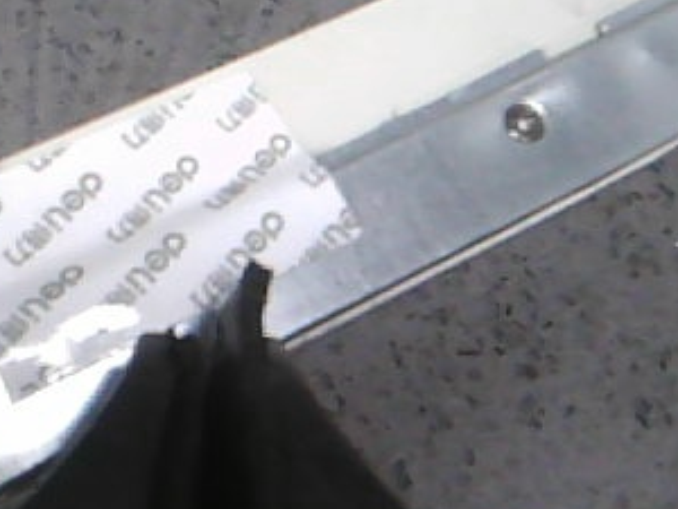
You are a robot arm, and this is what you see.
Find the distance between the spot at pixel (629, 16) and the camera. Roughly 17.3 centimeters from the viewpoint.
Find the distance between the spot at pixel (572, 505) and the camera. Roughly 17.9 centimeters from the viewpoint.
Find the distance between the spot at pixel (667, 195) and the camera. Roughly 20.4 centimeters from the viewpoint.
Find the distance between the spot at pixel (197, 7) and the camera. Roughly 19.7 centimeters from the viewpoint.
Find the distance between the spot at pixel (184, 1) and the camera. Roughly 19.6 centimeters from the viewpoint.
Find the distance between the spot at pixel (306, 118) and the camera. Roughly 15.4 centimeters from the viewpoint.
